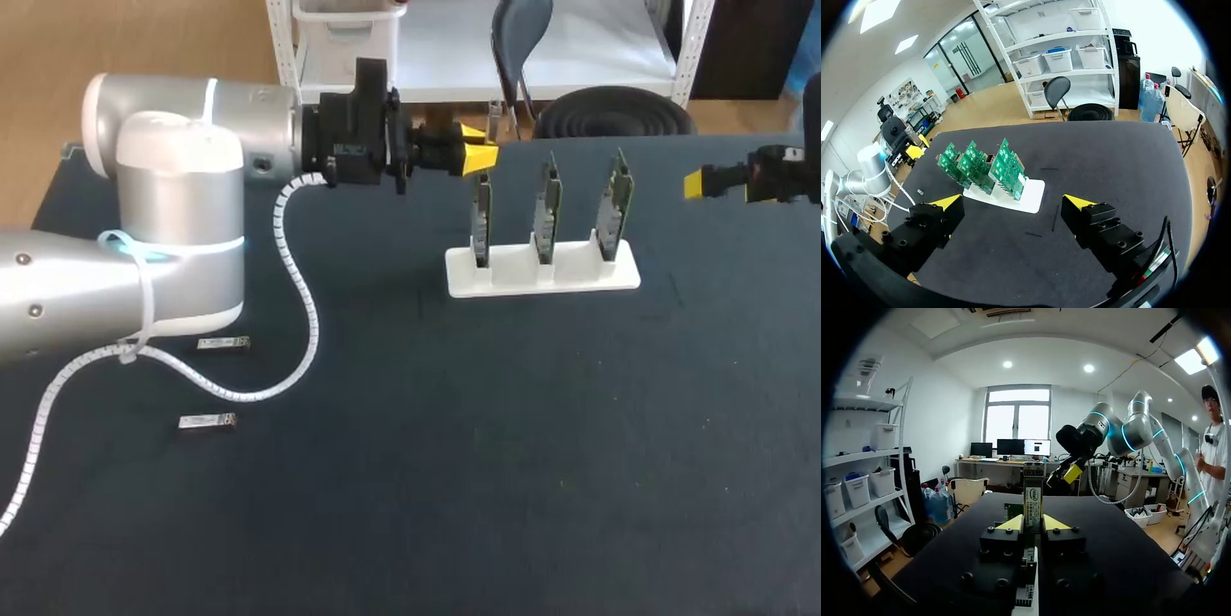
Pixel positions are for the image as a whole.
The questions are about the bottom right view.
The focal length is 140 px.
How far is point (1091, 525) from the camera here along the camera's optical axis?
1.353 feet

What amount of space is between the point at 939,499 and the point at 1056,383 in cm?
322.3

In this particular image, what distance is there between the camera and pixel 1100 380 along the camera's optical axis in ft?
7.126

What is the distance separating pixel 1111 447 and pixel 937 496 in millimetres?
1860

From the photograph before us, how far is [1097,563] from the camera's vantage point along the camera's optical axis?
0.232 m

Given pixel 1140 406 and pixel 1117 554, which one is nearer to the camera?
pixel 1117 554

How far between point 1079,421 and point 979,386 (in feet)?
8.779

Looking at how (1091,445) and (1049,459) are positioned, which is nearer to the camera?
(1091,445)

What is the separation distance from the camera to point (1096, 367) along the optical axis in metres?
1.748

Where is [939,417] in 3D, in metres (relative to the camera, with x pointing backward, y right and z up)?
(-1.968, -1.738, 0.888)

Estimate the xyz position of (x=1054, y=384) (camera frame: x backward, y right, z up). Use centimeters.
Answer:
(-275.8, 51.3, 191.5)

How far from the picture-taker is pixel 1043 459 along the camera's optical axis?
8.951ft

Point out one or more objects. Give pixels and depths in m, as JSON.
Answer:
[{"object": "optical module", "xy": [1033, 494], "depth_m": 0.111}]

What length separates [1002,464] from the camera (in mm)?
2463

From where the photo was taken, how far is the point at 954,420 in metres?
2.450

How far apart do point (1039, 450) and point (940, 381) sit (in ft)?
8.276

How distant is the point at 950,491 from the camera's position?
129.5cm
